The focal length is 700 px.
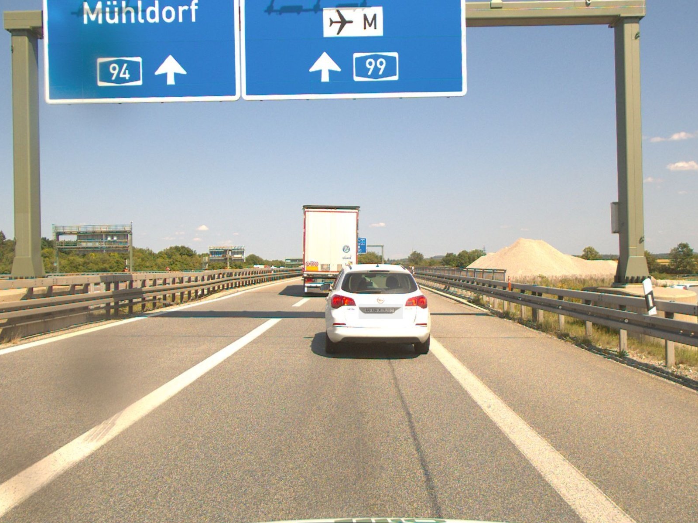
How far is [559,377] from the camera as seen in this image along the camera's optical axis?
30.5 ft

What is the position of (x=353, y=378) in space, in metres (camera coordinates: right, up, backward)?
(0.06, -1.47, -9.34)

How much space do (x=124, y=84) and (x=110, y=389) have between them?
10.1 metres

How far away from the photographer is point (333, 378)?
9136 millimetres

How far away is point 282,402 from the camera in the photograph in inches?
299

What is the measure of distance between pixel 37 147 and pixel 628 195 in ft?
46.7

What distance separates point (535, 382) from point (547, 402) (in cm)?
124

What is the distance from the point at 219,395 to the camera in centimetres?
801

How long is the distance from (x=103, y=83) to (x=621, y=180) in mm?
12602

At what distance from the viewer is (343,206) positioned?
105 ft

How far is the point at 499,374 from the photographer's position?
31.6 feet

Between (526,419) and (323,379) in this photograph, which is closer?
(526,419)

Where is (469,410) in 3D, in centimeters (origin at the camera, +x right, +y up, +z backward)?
(125, -147, -731)

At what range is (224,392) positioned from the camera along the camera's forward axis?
821 centimetres

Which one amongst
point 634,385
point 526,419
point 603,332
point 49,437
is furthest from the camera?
point 603,332

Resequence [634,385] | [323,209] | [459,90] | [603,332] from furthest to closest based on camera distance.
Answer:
1. [323,209]
2. [459,90]
3. [603,332]
4. [634,385]

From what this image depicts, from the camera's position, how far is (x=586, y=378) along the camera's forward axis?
9287 mm

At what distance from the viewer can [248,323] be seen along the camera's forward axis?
58.3 ft

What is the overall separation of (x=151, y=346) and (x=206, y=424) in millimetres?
6599

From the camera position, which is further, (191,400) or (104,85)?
(104,85)

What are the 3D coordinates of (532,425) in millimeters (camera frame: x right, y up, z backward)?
(1739, -1482, -6695)

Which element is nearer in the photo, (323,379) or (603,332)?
(323,379)

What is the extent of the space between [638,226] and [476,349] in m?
6.77
